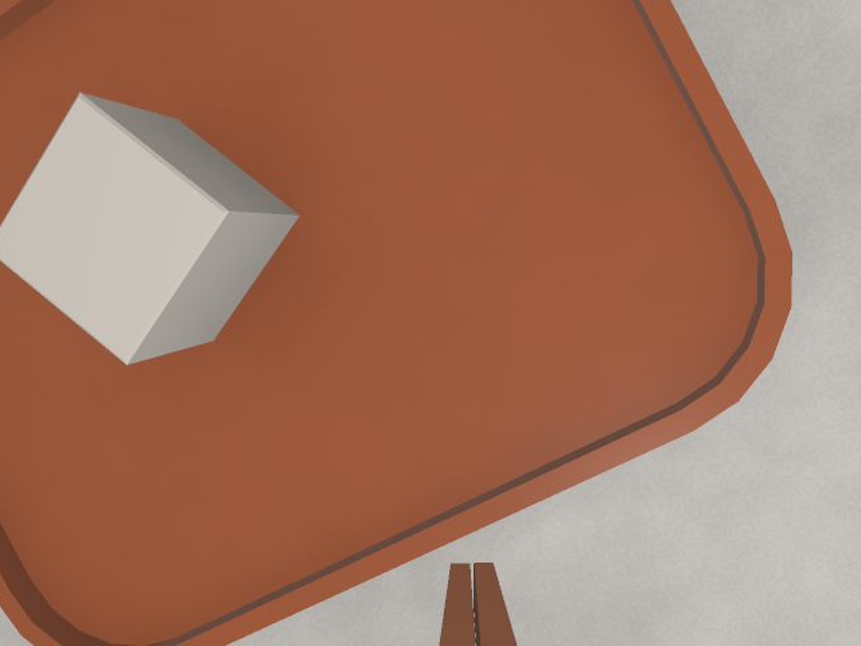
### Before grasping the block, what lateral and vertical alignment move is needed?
6.8 centimeters left and 6.7 centimeters up

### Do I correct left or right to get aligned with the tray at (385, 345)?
left

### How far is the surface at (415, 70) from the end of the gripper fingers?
approx. 11.8 centimeters

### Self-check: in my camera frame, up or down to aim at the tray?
up

